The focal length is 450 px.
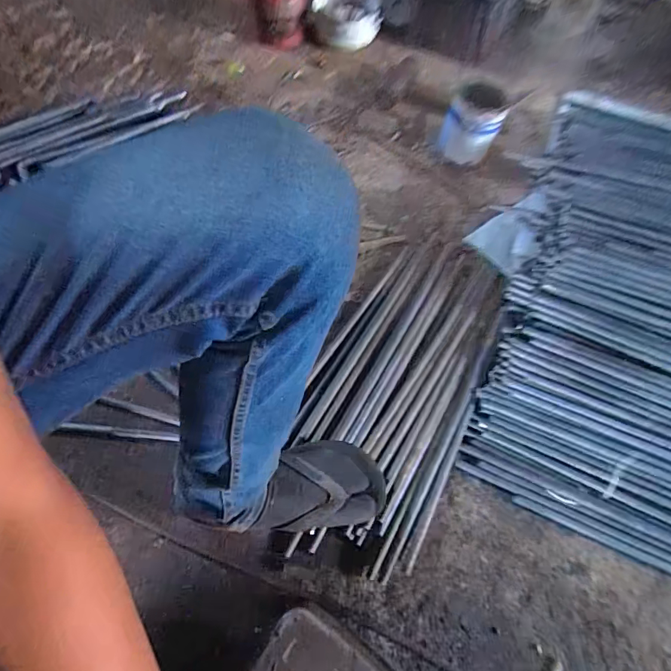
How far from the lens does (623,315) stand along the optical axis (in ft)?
2.221

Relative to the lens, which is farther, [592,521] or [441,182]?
[441,182]

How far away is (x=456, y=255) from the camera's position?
0.833 meters

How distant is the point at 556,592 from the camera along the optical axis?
1.859 feet

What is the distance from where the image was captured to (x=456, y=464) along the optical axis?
0.642m

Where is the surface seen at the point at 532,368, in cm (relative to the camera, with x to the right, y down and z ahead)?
(29.8, 4.9, 67.5)

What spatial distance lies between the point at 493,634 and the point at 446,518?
13.9 centimetres

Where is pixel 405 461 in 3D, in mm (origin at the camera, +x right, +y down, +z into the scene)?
(99, 179, 631)

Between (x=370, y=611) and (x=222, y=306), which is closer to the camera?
(x=222, y=306)

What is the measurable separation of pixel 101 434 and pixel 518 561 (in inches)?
23.84

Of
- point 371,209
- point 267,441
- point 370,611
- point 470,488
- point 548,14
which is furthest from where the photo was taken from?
point 548,14

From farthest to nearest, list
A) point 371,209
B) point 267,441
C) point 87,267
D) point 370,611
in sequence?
point 371,209, point 370,611, point 267,441, point 87,267

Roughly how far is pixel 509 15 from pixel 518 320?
2.880 ft

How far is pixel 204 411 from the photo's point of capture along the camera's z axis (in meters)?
0.384

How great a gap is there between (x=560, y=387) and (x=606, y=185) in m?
0.365

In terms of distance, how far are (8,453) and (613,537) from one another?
67.7 cm

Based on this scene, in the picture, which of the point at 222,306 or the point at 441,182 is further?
the point at 441,182

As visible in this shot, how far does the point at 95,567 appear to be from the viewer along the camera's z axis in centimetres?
26.8

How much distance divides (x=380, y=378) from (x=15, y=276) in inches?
20.38

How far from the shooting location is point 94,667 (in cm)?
25.2

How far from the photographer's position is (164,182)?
231 millimetres

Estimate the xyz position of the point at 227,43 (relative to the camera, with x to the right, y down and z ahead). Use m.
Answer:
(-0.289, -0.783, 1.195)

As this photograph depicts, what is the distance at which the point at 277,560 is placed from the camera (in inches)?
22.63
